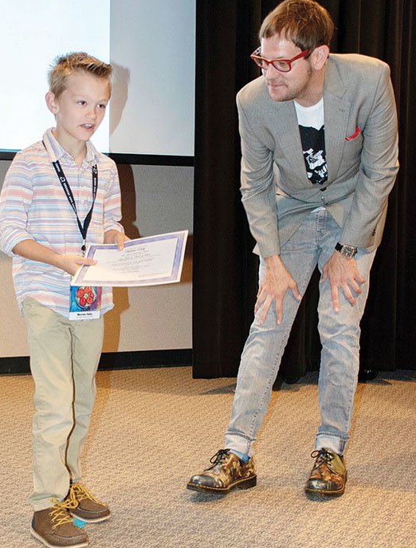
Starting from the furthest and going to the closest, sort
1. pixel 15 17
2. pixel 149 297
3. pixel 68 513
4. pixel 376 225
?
pixel 149 297 → pixel 15 17 → pixel 376 225 → pixel 68 513

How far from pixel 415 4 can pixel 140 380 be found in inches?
92.2

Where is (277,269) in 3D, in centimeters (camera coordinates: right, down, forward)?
(21, -1, 214)

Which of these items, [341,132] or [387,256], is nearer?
[341,132]

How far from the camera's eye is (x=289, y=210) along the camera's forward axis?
2.21 metres

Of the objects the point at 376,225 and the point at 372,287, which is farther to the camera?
the point at 372,287

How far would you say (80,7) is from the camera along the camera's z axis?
132 inches

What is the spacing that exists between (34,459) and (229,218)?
1968 mm

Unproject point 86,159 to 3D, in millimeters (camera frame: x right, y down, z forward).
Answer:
(-308, -291, 1841)

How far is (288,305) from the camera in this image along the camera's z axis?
2167 millimetres

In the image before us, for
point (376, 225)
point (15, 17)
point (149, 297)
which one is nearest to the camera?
point (376, 225)

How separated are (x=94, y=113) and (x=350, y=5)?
7.22ft

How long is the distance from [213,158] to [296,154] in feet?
4.64

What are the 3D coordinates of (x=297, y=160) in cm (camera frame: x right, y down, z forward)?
(26, -32, 208)

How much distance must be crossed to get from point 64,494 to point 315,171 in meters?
1.12

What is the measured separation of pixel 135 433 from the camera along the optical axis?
2.67 metres

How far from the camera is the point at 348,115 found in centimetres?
202

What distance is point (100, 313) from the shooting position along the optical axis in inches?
71.9

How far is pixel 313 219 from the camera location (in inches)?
86.9

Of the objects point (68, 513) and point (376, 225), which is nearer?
point (68, 513)

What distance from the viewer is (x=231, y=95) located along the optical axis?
3.45 metres

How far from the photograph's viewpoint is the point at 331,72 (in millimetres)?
2034

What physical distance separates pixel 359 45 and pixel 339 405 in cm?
210
